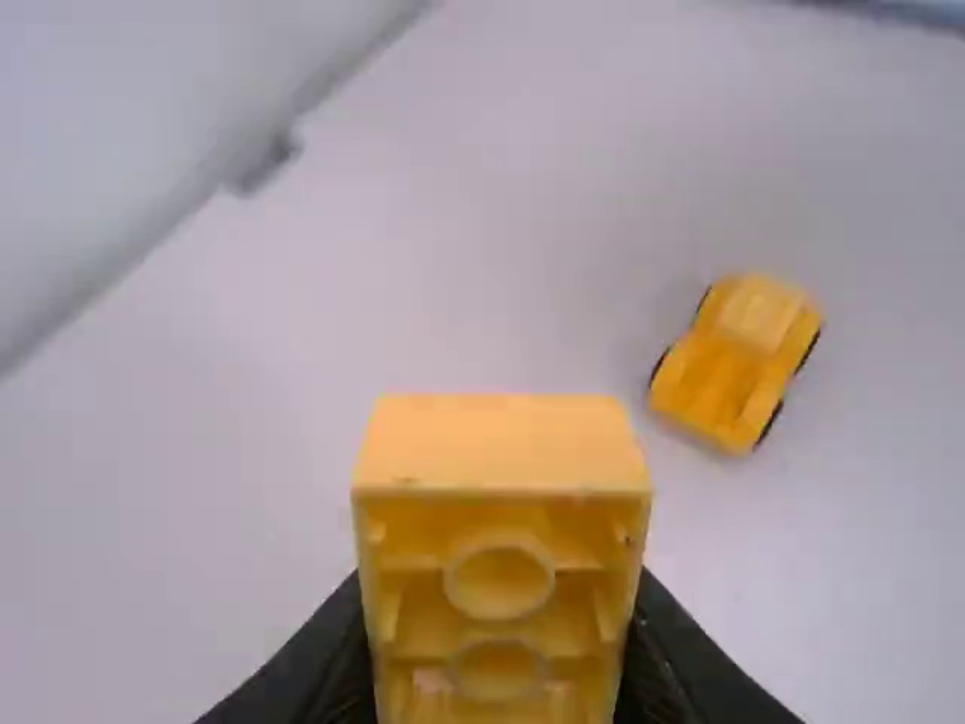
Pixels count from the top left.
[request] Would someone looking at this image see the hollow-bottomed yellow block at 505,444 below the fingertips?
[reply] no
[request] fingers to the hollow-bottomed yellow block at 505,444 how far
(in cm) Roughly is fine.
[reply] 3 cm
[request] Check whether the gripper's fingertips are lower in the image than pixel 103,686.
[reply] no
